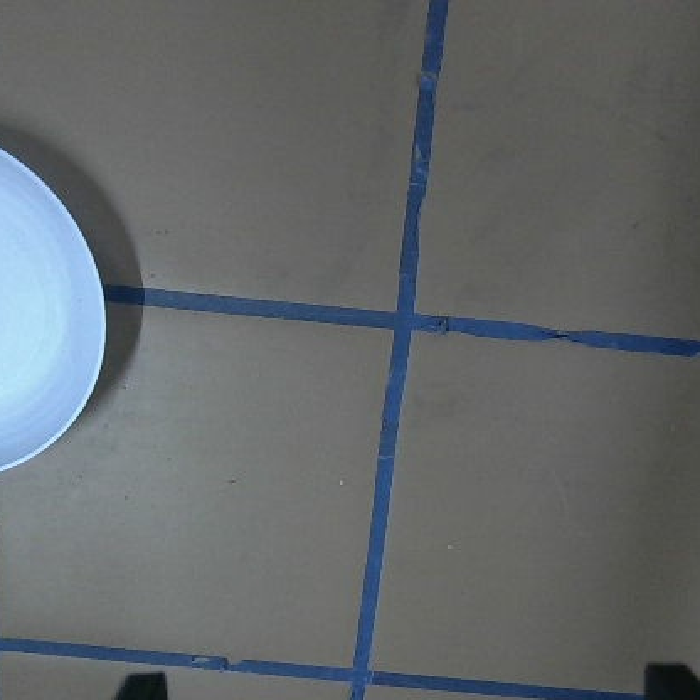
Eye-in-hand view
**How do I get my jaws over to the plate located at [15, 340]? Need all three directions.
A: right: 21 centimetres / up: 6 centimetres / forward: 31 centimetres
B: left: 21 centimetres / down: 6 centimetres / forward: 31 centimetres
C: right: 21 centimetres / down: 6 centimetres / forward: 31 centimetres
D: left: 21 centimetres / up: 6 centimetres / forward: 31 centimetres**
D: left: 21 centimetres / up: 6 centimetres / forward: 31 centimetres

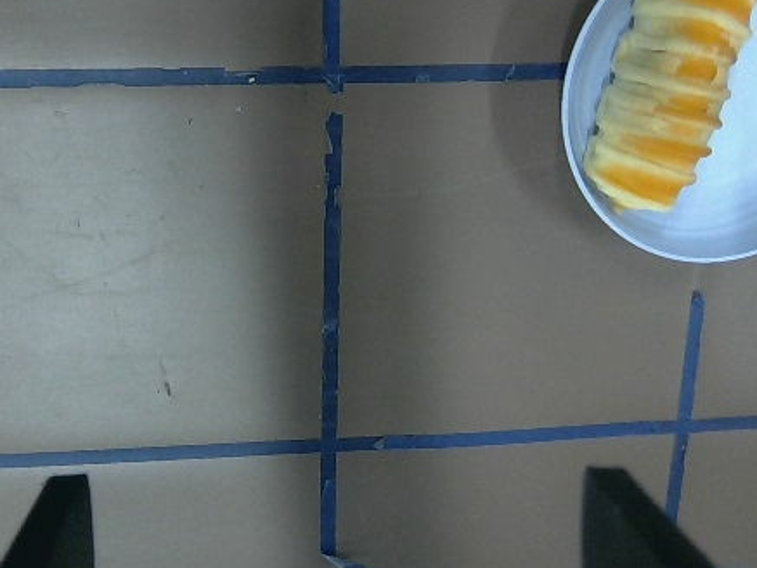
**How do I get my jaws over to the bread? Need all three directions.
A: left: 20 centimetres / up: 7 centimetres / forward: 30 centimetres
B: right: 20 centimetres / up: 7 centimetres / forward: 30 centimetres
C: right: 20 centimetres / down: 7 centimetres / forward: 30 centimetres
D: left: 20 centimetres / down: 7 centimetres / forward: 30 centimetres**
B: right: 20 centimetres / up: 7 centimetres / forward: 30 centimetres

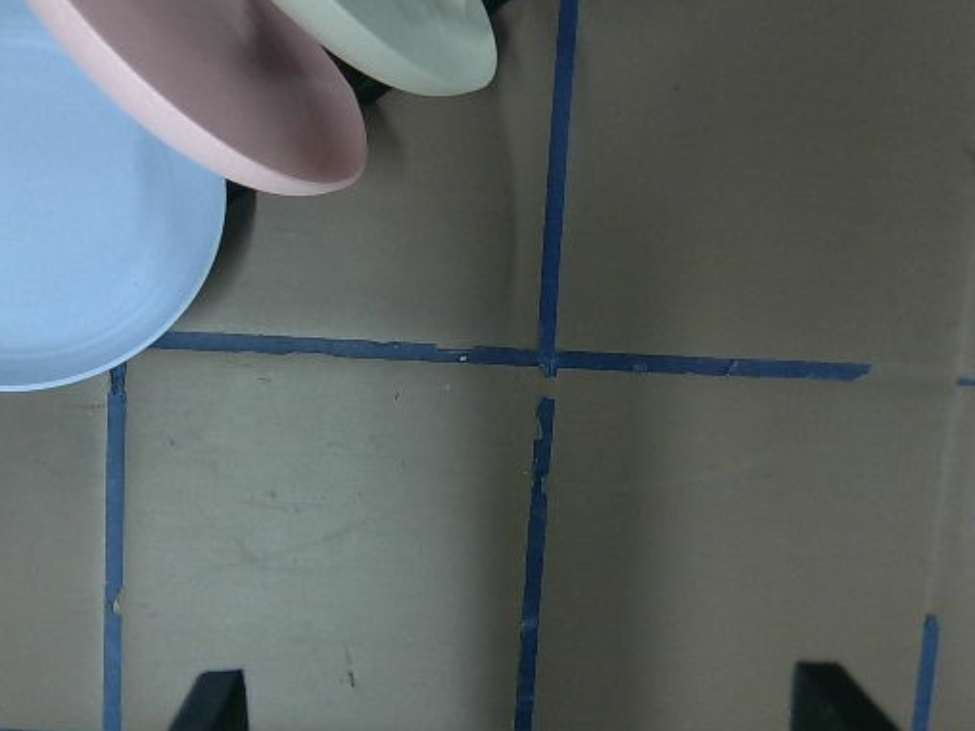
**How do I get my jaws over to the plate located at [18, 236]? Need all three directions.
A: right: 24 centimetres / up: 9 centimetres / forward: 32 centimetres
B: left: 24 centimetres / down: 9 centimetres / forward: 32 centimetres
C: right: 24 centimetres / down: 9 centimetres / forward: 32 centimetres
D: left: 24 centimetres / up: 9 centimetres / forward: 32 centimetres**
D: left: 24 centimetres / up: 9 centimetres / forward: 32 centimetres

